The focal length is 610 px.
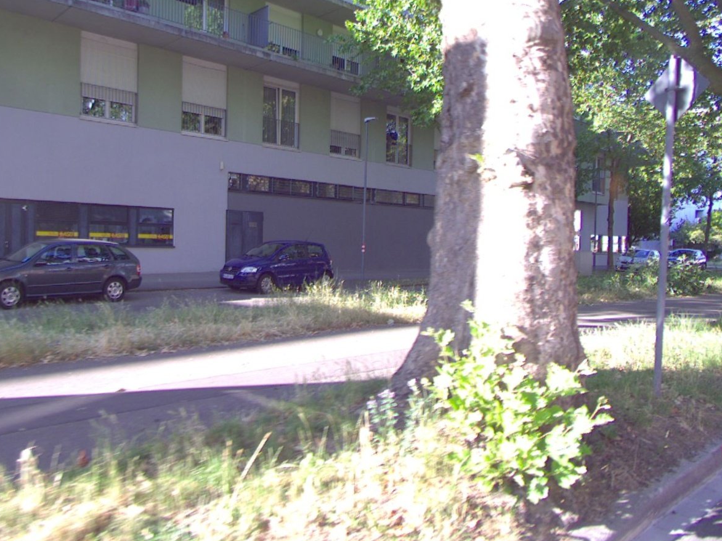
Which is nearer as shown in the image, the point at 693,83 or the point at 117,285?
the point at 693,83

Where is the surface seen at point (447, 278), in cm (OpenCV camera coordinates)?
(56, 5, 418)

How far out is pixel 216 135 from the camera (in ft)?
74.9

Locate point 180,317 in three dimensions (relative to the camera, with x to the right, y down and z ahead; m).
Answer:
(-2.66, 0.67, 8.78)

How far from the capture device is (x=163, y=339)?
23.9 feet

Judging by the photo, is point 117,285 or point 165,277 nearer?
point 117,285

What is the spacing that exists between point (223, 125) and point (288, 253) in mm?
8066

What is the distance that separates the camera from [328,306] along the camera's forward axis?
9459 mm

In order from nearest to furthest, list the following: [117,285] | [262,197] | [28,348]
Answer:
[28,348]
[117,285]
[262,197]

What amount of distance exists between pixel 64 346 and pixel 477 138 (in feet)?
16.1

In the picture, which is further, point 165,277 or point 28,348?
point 165,277

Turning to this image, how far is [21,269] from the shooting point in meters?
12.4

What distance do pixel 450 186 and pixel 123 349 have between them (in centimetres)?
439

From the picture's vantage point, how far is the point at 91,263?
537 inches

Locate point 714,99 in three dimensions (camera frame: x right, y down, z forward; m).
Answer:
(16.03, -7.60, 30.13)

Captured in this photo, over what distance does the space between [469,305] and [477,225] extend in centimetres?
50

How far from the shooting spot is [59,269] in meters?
13.0

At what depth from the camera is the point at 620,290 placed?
648 inches

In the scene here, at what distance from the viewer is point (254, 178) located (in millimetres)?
25915

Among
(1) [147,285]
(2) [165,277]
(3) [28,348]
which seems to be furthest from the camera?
(2) [165,277]

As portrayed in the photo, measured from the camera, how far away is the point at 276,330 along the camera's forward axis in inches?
326

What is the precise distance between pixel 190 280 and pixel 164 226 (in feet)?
19.7

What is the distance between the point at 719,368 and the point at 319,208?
20.7 metres
